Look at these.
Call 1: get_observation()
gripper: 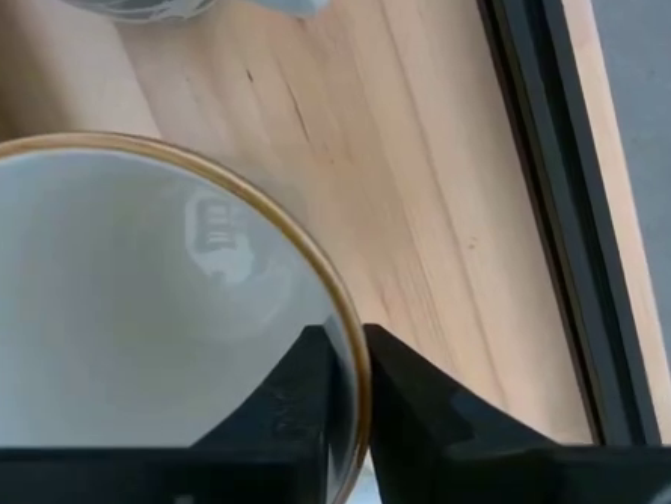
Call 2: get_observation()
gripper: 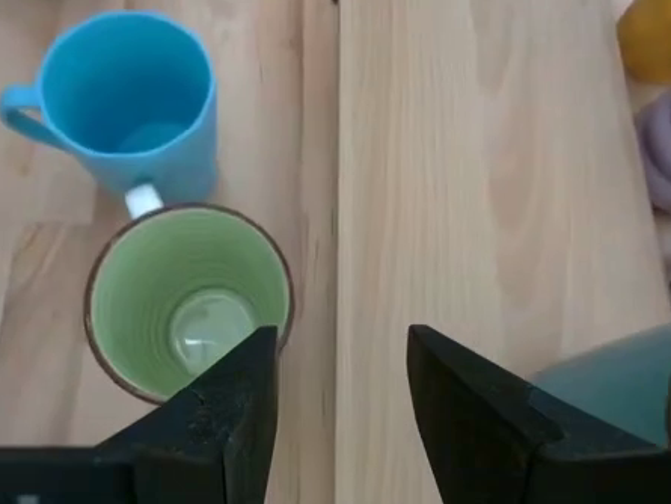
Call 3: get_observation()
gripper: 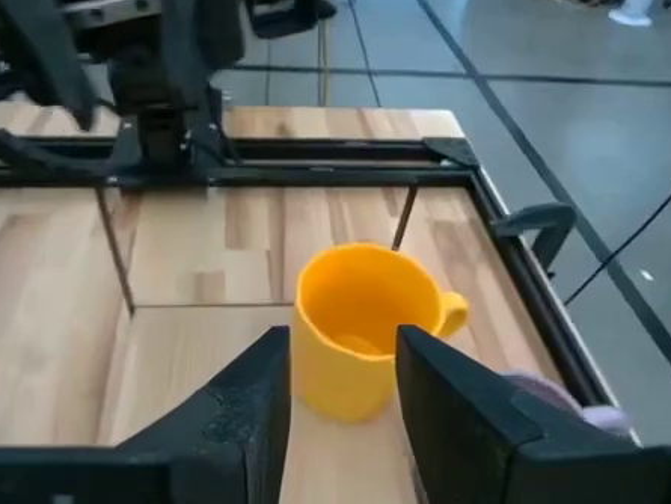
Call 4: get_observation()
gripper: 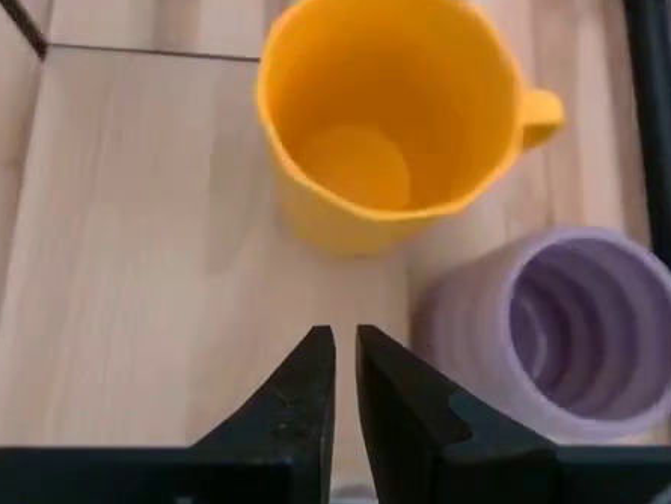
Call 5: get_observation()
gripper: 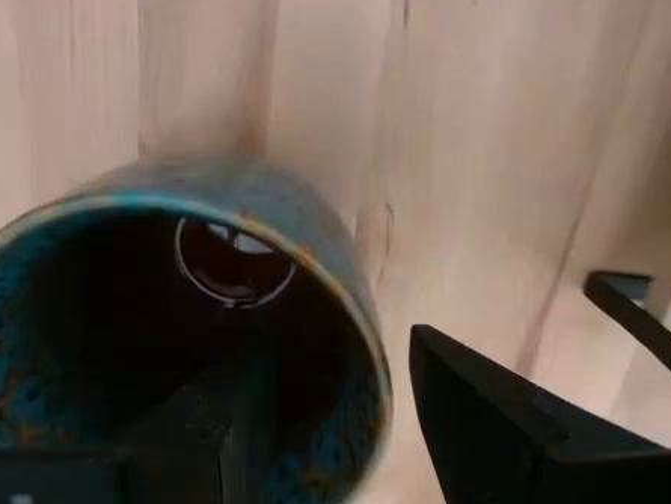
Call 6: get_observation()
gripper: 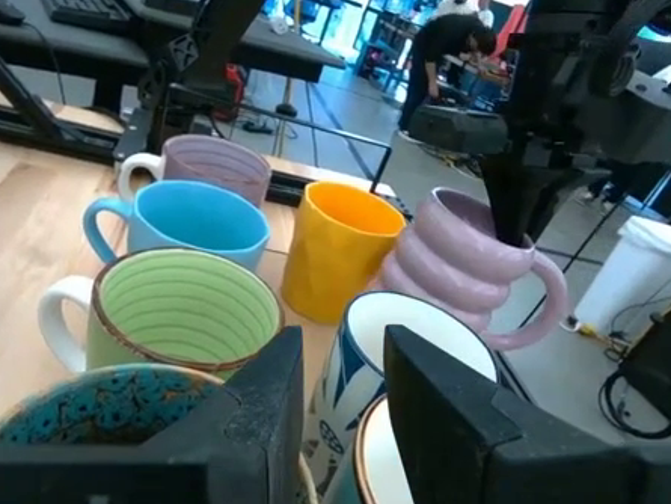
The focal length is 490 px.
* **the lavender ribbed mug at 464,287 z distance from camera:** 31.6 centimeters
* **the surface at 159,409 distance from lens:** 18.1 centimeters
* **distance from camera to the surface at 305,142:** 374.5 centimeters
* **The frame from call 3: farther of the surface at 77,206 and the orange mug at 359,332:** the surface at 77,206
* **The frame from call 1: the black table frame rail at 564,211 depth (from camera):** 21.6 centimeters
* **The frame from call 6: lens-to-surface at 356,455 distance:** 17.3 centimeters
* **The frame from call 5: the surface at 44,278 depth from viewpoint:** 12.6 centimeters
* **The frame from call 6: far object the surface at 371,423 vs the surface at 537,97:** the surface at 537,97
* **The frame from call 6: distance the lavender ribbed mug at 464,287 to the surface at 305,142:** 354.9 centimeters
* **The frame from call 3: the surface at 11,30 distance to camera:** 19.0 centimeters
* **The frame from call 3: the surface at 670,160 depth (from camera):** 239.4 centimeters
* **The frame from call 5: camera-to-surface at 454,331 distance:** 23.0 centimeters
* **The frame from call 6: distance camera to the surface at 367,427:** 18.5 centimeters
